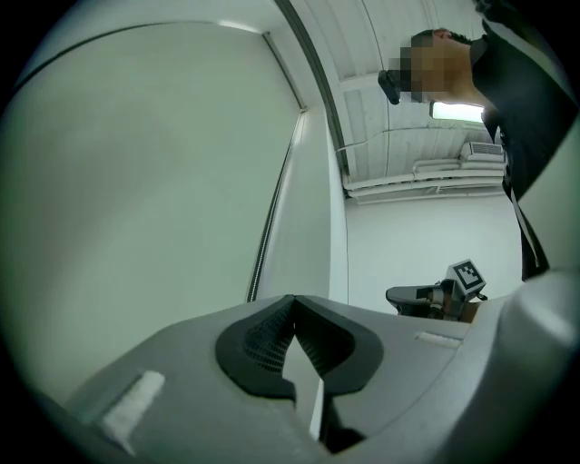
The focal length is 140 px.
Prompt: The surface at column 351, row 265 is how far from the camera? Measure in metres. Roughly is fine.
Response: Somewhere near 1.66m.

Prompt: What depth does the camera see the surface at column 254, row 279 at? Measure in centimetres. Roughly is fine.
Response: The depth is 41cm.

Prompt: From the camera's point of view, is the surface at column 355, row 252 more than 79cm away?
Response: yep

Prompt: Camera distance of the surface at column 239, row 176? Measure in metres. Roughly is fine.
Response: Its depth is about 0.37m.

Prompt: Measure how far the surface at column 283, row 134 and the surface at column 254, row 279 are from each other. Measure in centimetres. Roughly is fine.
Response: Somewhere around 71cm.

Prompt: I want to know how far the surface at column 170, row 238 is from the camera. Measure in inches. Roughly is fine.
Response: About 8in.

